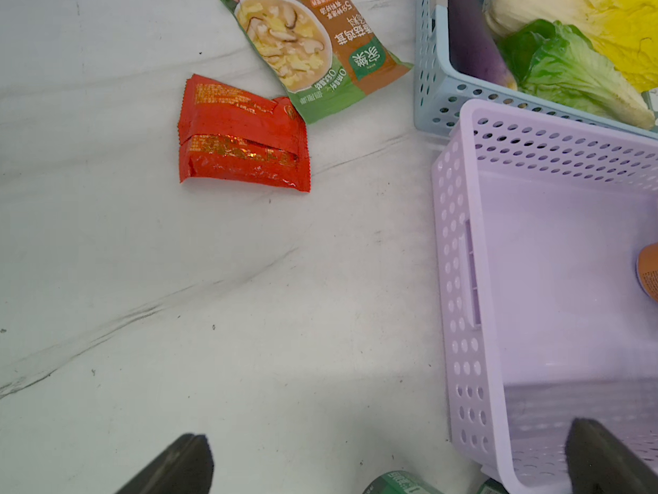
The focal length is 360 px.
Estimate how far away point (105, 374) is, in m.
0.225
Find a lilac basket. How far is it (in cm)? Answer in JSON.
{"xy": [554, 193], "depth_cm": 38.4}
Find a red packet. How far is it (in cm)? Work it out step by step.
Position in the image: (242, 133)
Edge pixels: (178, 127), (306, 137)
Size in pixels = √((306 - 178)² + (137 - 127)²) = 128 px
True size ≈ 9.8 cm
Distance = focal length × true size / size in pixels = 360 × 9.8 / 128 = 27.6 cm
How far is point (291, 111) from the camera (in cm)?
30.2
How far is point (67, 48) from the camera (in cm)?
27.2
